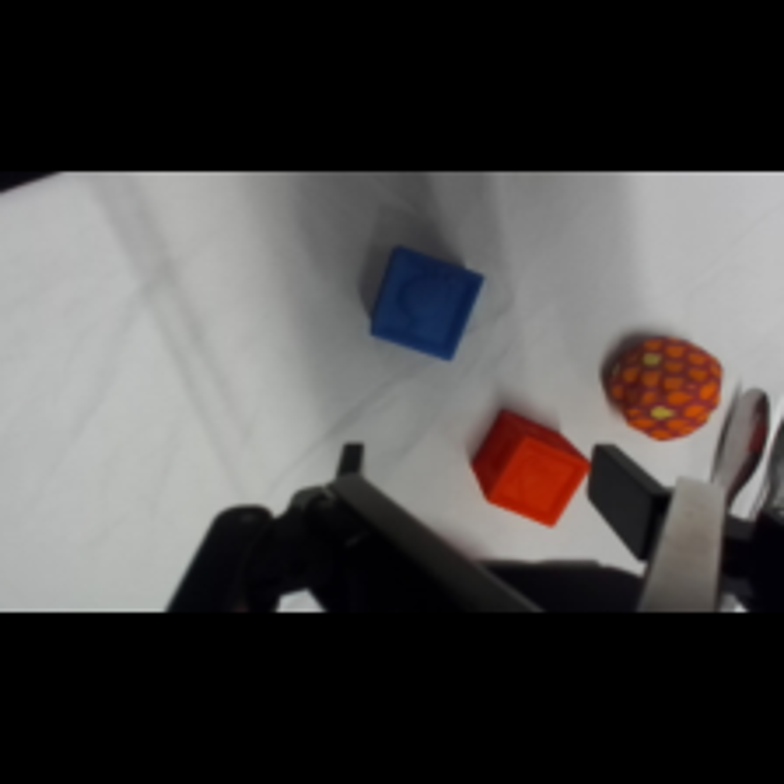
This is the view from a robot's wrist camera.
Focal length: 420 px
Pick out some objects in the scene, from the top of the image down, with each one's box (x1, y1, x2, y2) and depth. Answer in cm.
1. blue cube: [371, 248, 483, 360]; 26.0 cm
2. orange patterned ball: [609, 340, 721, 441]; 28.5 cm
3. metal spoon: [710, 388, 770, 508]; 33.6 cm
4. red cube: [472, 410, 588, 528]; 29.4 cm

